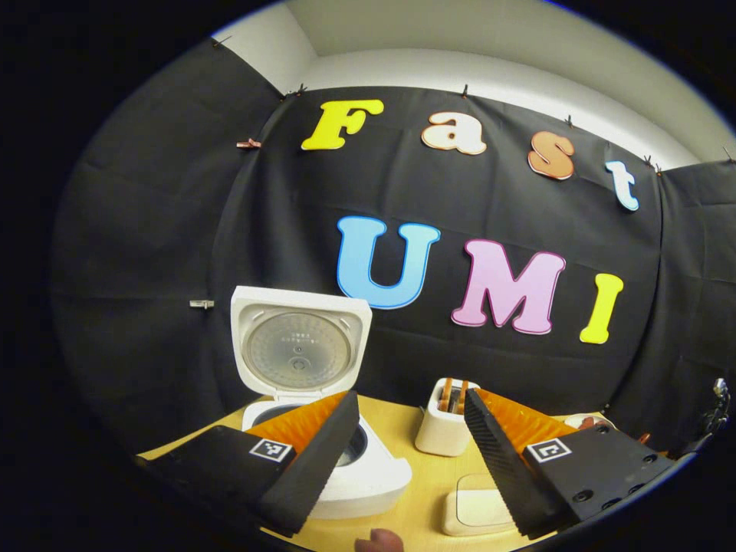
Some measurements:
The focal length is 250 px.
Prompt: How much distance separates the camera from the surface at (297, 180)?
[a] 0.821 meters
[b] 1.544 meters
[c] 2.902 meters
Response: a

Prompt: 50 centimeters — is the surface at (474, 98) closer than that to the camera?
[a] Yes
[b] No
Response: b

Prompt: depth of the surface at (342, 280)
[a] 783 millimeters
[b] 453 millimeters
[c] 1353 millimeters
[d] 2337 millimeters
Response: a

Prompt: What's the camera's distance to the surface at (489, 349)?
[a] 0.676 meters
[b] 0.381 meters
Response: a

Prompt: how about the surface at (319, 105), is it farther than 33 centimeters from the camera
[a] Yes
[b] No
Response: a

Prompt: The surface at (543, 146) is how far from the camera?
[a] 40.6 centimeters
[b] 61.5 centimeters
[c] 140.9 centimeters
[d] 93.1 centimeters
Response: b

